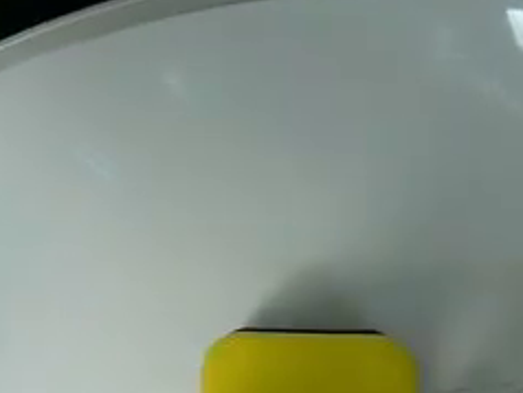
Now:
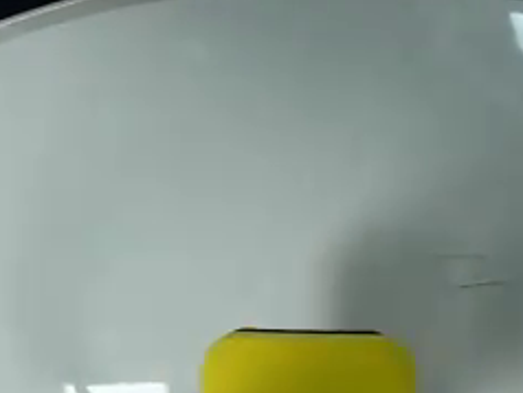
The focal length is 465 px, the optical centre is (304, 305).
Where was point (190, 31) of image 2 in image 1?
[89, 88]
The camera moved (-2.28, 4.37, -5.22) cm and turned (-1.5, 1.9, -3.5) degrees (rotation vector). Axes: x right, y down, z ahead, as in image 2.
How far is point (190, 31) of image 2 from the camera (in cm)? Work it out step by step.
In image 1: (89, 88)
Lens distortion: too large to triangulate
Depth ~ 18.9 cm
